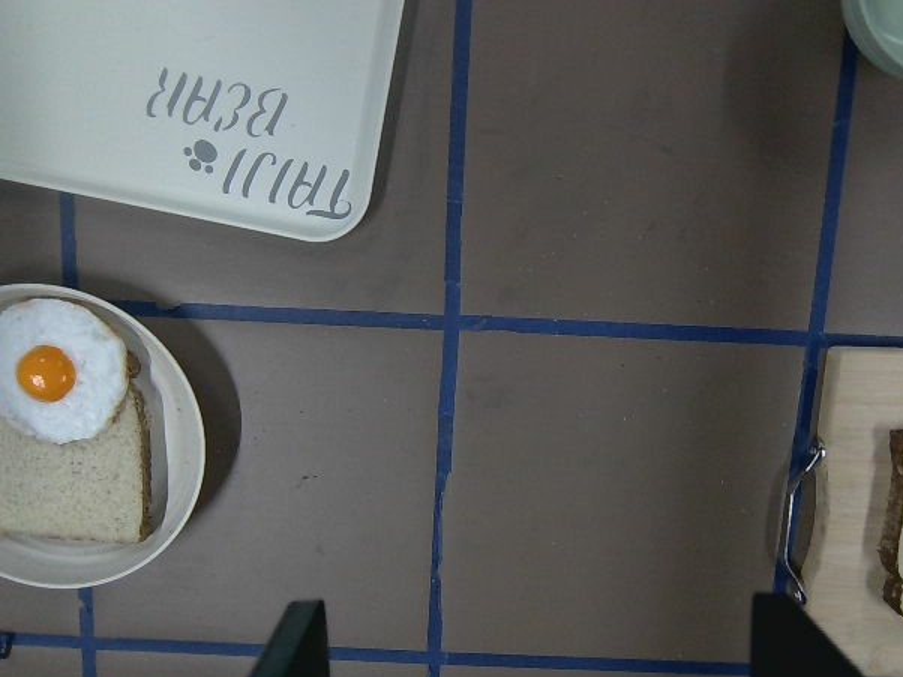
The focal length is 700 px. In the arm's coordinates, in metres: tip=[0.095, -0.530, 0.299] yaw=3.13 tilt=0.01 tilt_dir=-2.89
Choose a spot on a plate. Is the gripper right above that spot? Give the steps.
Plate: at (35, 562)
Spot straight below the gripper: (499, 398)
Error right in the image ~ -0.311 m
Error up in the image ~ -0.100 m
Image right, in the arm's axes = (cos(yaw), sin(yaw)) = (cos(3.13), sin(3.13)) = (-1.000, 0.012)
Image up, in the arm's axes = (-sin(yaw), cos(yaw)) = (-0.012, -1.000)
Move = error right * image right + error up * image up = -0.311 * (-1.000, 0.012) + (-0.100) * (-0.012, -1.000) = (0.312, 0.096) m
Goal = tip + move = (0.095, -0.530) + (0.312, 0.096) = (0.407, -0.434) m
Distance to move = sqrt(0.312**2 + 0.096**2) = 0.326 m
Lined up (within 0.02 m)? 0.326 >= 0.02, so no
